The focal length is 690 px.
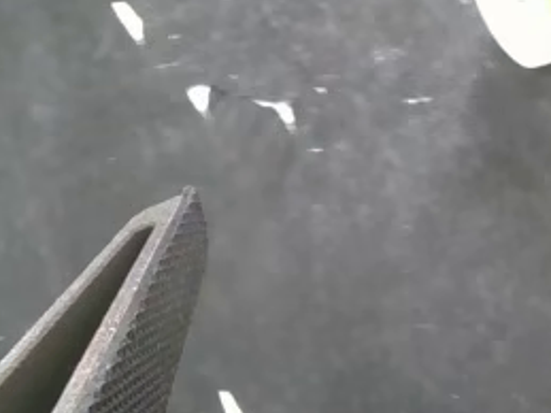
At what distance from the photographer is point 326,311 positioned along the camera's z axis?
26.7 cm

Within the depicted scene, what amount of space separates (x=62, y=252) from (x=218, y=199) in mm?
72

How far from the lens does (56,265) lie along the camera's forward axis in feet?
1.04

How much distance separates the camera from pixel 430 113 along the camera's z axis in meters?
0.29

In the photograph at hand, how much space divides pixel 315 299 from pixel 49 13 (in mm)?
221

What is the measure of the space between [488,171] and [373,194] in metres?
0.05

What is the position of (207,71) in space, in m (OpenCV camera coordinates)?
(-0.030, -0.063, 0.341)

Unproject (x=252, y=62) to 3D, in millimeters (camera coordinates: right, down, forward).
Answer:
(-9, -66, 335)

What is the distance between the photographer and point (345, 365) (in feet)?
0.84

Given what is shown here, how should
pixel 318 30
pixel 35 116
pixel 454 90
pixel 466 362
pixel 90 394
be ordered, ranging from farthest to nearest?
pixel 35 116 → pixel 318 30 → pixel 454 90 → pixel 466 362 → pixel 90 394

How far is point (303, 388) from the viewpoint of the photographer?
25.7 cm

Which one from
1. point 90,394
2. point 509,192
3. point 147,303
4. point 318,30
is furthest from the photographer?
point 318,30

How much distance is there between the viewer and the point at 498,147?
10.78 inches

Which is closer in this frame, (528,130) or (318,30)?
(528,130)

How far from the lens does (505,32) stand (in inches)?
10.71

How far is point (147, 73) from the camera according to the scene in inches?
13.82

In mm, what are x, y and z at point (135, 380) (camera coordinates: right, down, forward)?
(-21, 27, 109)

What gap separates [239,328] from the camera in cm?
27.6

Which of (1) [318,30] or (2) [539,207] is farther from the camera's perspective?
(1) [318,30]

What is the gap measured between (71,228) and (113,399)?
0.23 meters

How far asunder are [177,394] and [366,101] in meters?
0.14

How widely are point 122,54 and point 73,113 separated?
38mm
